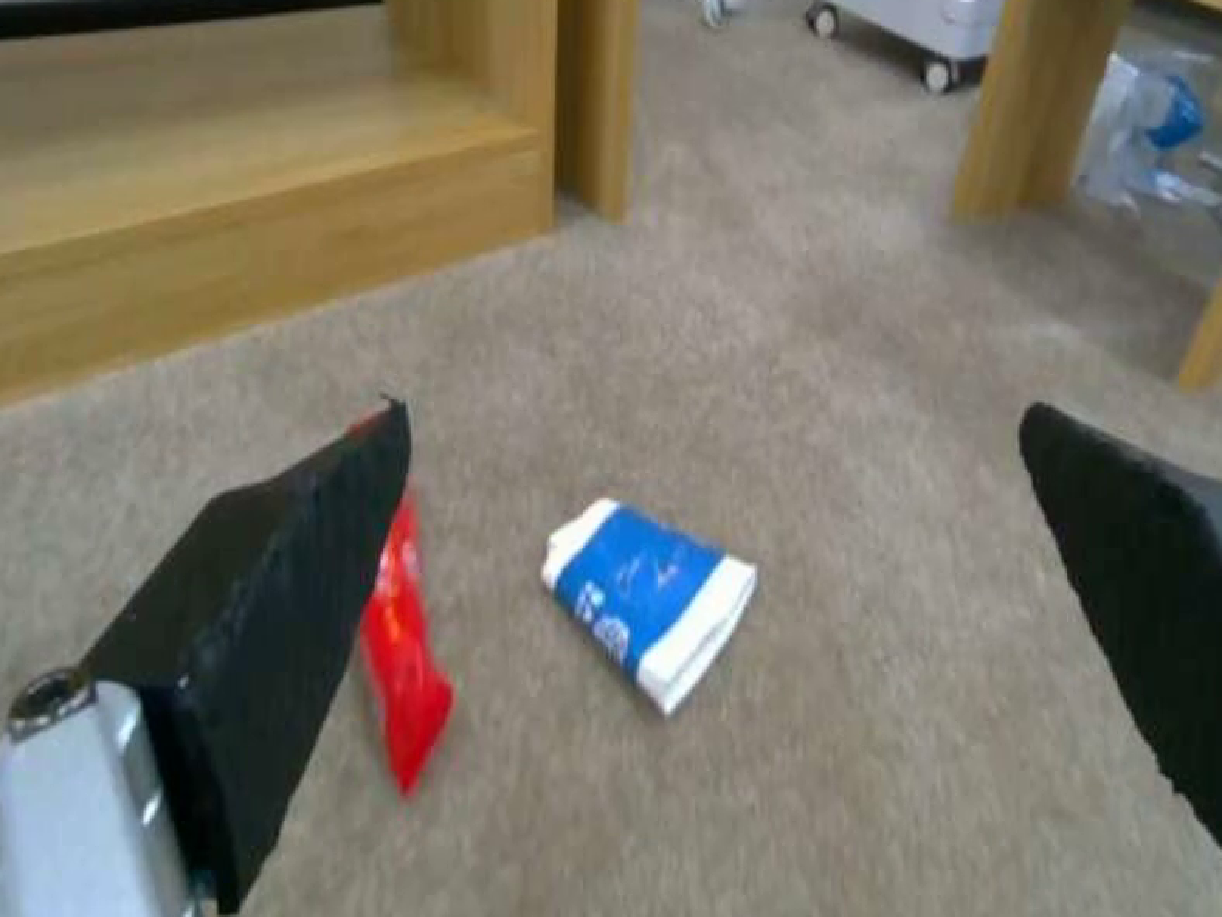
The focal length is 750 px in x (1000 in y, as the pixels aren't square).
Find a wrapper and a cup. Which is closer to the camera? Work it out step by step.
Wrapper: pixel (407, 654), depth ≈ 40.8 cm
Cup: pixel (652, 598), depth ≈ 47.3 cm
Depths: 40.8 < 47.3
Closer: wrapper
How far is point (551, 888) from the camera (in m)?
0.371
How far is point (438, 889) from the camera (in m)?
0.364
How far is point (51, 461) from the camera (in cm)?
51.6
